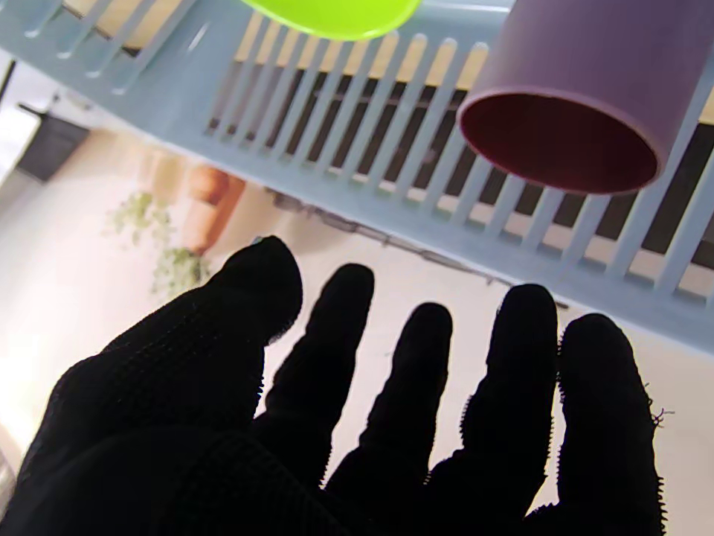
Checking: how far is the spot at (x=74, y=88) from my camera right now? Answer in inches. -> 12 in
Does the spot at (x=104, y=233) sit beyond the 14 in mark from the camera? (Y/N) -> Y
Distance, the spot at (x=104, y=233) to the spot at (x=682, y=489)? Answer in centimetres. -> 81 cm
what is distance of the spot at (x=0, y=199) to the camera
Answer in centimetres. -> 85 cm
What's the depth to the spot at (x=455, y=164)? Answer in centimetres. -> 23 cm
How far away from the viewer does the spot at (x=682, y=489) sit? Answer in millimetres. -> 295 mm
